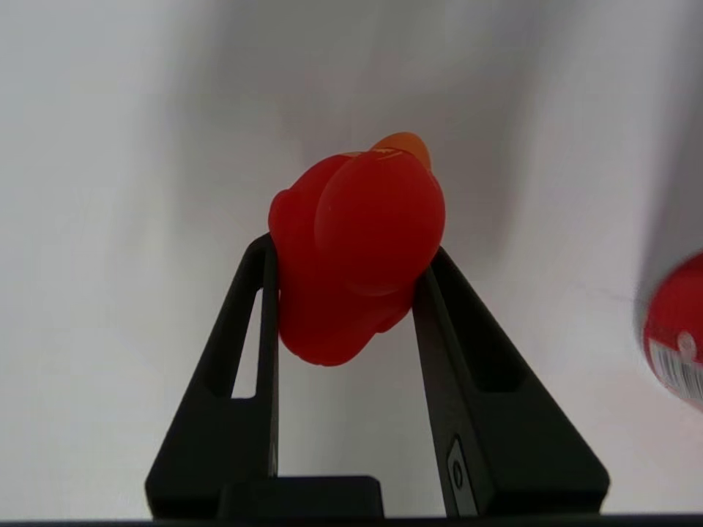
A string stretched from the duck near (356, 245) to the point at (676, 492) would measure 16.9 centimeters.
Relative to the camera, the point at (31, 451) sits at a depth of 16.0 centimeters.
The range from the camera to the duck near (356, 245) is 9.4 centimeters.
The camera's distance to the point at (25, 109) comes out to 14.1 centimeters.
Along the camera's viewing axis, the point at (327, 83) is 14.7 centimeters out.
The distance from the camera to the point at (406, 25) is 14.6 centimeters.
